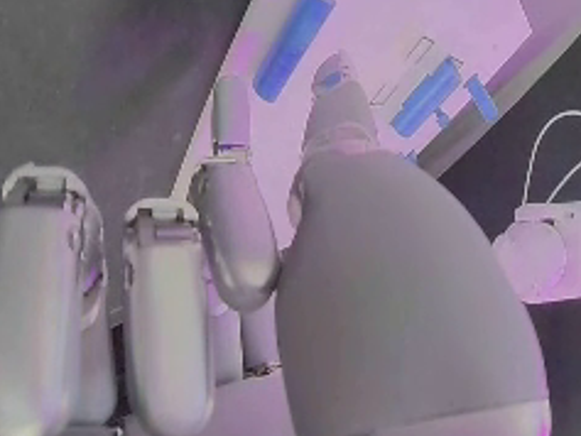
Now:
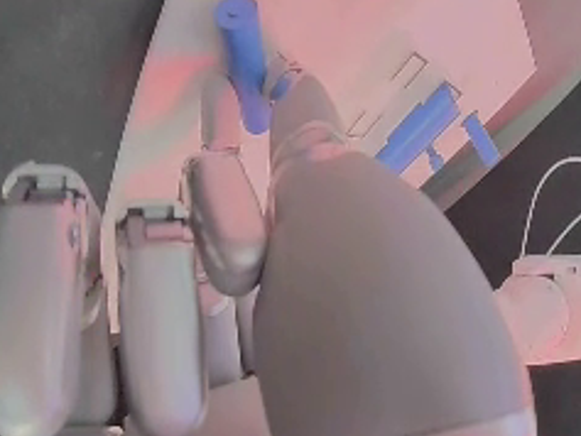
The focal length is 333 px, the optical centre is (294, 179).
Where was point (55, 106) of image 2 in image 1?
[150, 102]
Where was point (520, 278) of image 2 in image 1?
[522, 224]
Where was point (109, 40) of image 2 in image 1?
[199, 49]
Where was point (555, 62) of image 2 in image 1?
[550, 24]
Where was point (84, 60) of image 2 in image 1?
[178, 65]
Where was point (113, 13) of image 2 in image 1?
[205, 29]
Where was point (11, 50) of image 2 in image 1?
[122, 62]
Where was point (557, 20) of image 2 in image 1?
out of view
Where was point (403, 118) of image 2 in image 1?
[415, 88]
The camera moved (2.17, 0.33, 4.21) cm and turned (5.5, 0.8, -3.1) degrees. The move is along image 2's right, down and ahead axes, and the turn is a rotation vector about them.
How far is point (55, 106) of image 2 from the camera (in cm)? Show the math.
Same point in image 1: (150, 102)
Lens distortion: too large to triangulate
Depth ≈ 10.5 cm
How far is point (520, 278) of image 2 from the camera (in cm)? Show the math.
Same point in image 1: (522, 224)
Lens distortion: too large to triangulate
Depth ≈ 35.8 cm
